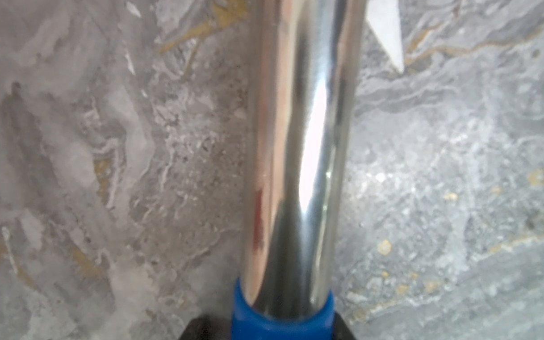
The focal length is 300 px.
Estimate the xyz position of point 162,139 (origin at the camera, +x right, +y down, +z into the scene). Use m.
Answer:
(-0.029, -0.008, 0.078)

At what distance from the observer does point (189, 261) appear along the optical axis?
8.9 cm

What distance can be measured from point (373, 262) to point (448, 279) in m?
0.02

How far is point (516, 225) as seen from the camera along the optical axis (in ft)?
0.29

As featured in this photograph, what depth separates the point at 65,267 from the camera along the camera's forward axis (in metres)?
0.09

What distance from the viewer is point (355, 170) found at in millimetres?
82

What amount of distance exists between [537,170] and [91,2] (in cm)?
12.2

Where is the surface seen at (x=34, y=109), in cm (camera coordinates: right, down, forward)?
(-6.1, -1.5, 7.5)

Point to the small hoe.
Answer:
(303, 115)

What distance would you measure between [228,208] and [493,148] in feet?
0.24

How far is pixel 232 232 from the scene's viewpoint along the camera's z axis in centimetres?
8.6

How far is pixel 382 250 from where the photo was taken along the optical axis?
90 mm

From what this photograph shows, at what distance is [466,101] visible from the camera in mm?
78

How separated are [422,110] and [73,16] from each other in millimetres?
89

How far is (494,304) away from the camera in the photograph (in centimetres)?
9.6
